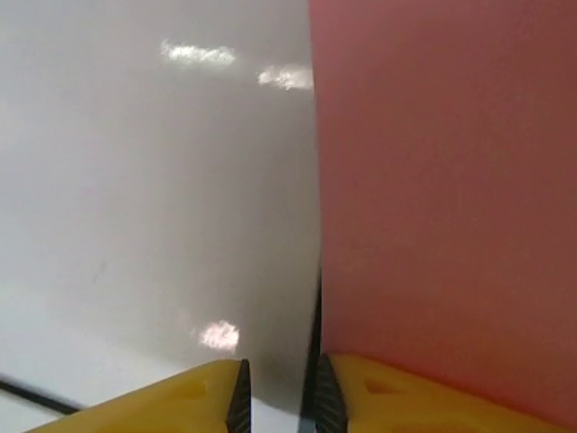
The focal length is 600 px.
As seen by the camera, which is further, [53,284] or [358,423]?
[53,284]

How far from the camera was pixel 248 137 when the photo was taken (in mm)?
88

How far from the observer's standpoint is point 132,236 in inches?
3.93

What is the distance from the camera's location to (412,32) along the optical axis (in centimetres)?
7.4

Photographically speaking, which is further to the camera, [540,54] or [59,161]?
[59,161]

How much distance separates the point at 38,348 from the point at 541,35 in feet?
0.33

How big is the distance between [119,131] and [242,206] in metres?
0.02

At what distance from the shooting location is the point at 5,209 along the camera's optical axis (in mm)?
107

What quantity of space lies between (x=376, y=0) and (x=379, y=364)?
0.05 metres

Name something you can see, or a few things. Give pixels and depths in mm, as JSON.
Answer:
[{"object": "paper", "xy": [528, 134], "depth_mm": 72}]

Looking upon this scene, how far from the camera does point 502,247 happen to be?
0.08 m

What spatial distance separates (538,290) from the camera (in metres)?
0.08

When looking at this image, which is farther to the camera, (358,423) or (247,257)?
(247,257)

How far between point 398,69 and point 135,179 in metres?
0.05

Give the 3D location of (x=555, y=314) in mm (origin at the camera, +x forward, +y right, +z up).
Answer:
(77, 34, -12)

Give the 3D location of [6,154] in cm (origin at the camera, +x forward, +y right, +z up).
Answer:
(10.4, -5.0, 1.1)

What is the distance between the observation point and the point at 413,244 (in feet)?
0.27

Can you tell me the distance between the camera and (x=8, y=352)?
11.8 cm
